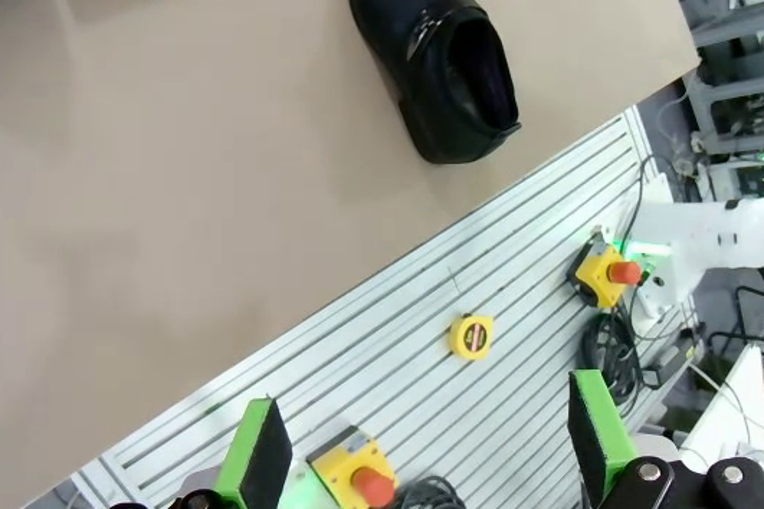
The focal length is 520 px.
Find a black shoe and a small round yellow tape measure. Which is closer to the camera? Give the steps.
Black shoe: pixel (428, 32), depth ≈ 41.5 cm
Small round yellow tape measure: pixel (472, 331), depth ≈ 69.4 cm
Depths: 41.5 < 69.4
Closer: black shoe
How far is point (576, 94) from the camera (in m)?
0.629
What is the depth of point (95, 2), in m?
0.333
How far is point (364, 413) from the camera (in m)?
0.629
